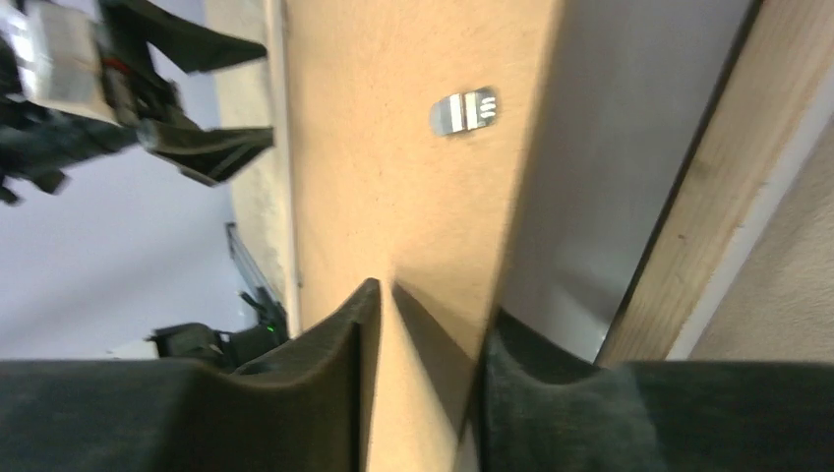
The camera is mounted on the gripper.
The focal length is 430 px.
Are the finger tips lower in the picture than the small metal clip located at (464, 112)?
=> Yes.
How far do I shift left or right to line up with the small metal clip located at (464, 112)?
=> I'd say 1.1 centimeters right.
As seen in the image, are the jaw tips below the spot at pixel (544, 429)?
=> No.
